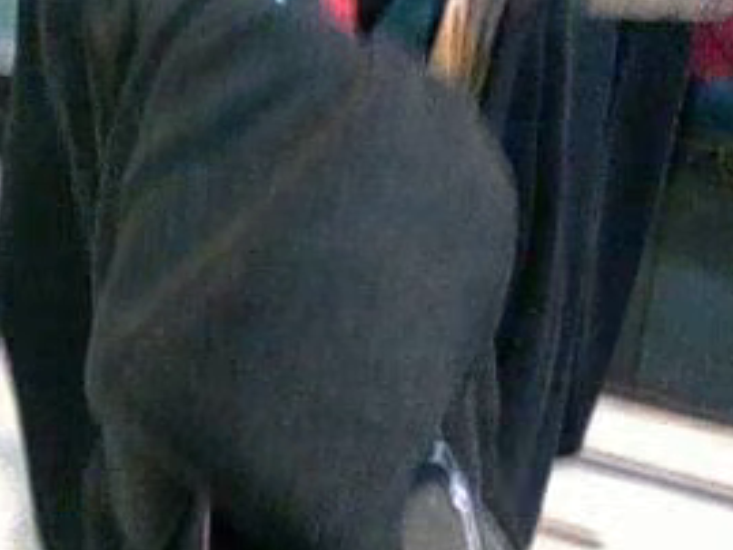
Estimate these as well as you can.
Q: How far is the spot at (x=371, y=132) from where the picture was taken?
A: around 88 mm
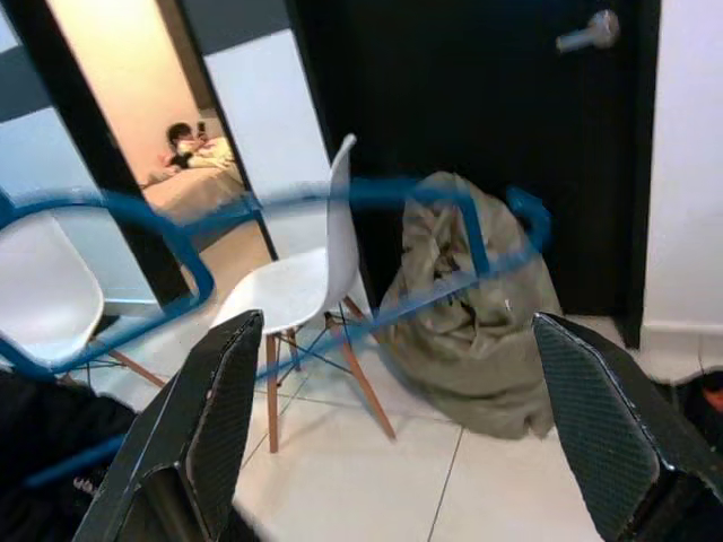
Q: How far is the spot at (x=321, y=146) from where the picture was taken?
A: around 1313 mm
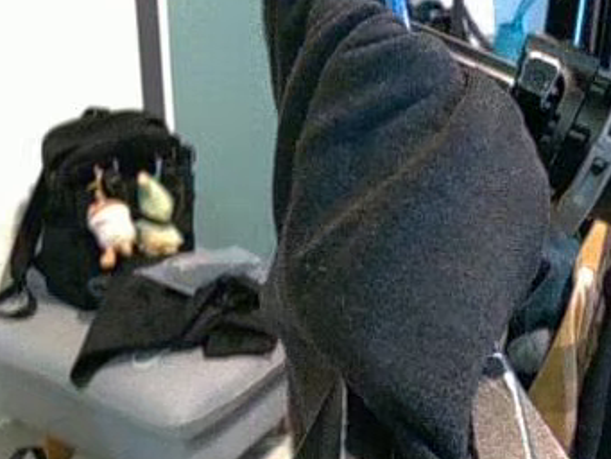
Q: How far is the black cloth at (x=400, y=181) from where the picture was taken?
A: around 84 mm
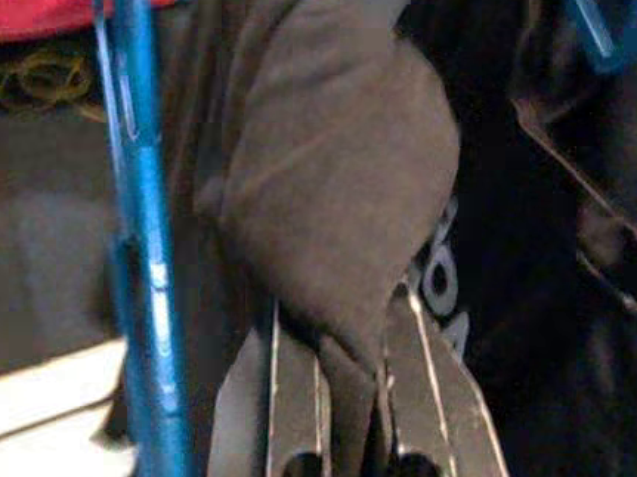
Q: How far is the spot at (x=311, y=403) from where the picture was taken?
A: around 72 mm
